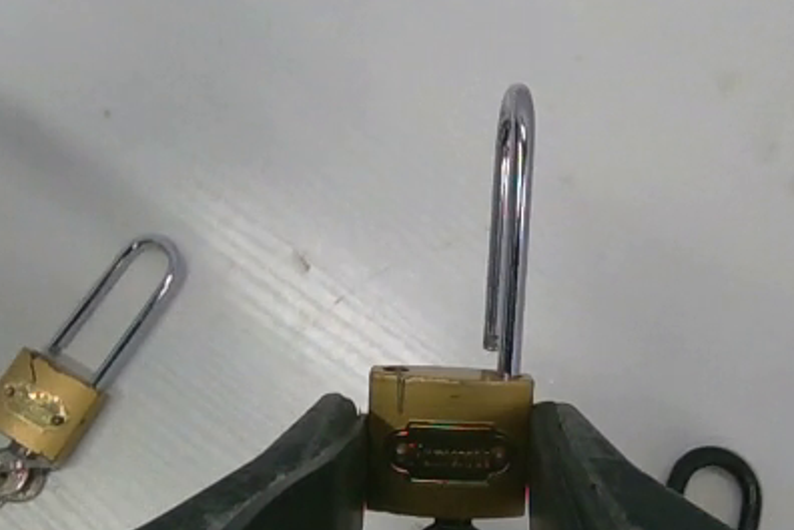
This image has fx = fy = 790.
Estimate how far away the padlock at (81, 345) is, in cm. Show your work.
Real size ≈ 8.4 cm
Edges: (10, 453), (155, 236)
Size in the image = √((155 - 10)² + (453 - 236)²) = 261 px
Depth = focal length · real size / size in the image = 790 · 8.4 / 261 = 25.4 cm
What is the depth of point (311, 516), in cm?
9.4
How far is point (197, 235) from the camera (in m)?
0.273
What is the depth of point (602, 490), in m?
0.096
